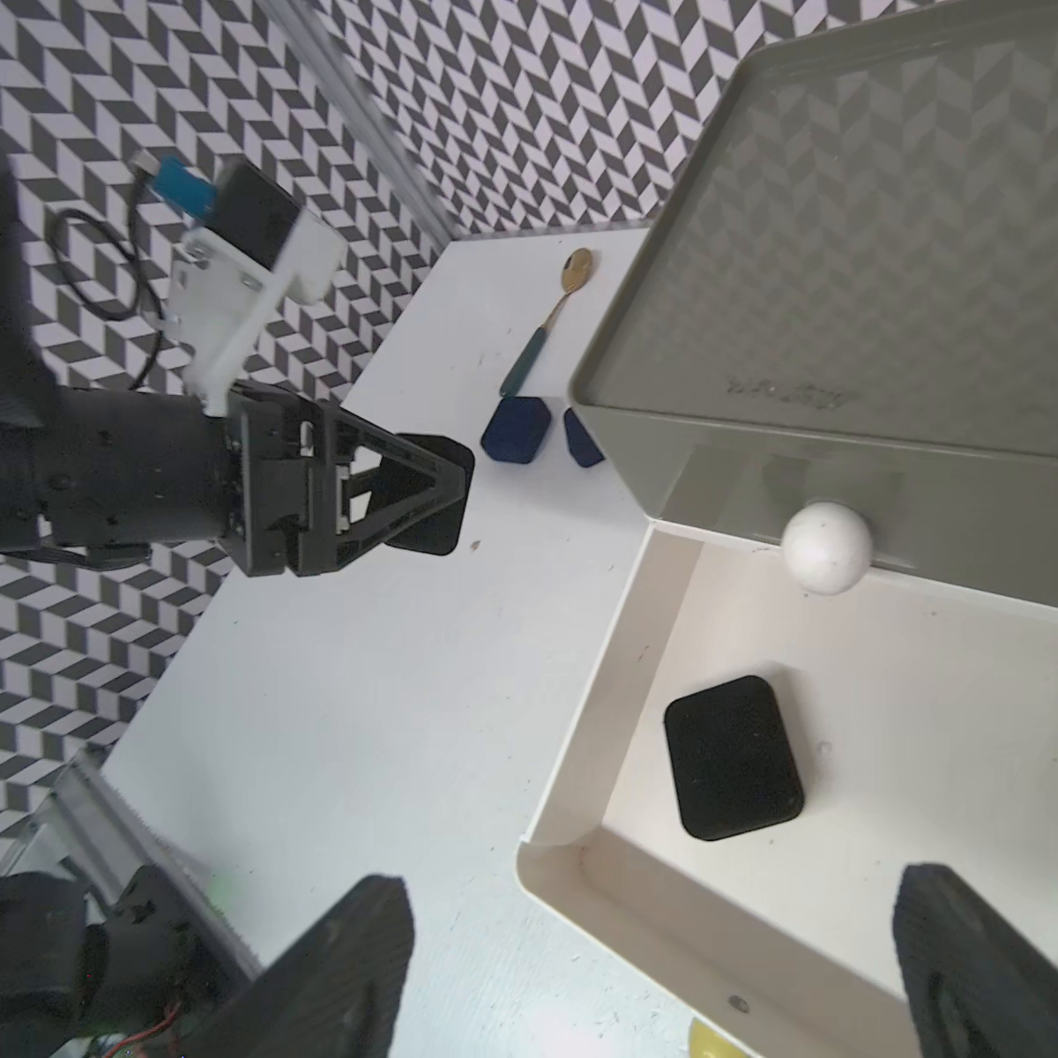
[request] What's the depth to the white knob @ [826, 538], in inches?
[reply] 7.1 in
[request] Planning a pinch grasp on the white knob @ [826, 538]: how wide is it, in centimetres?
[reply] 2.7 cm
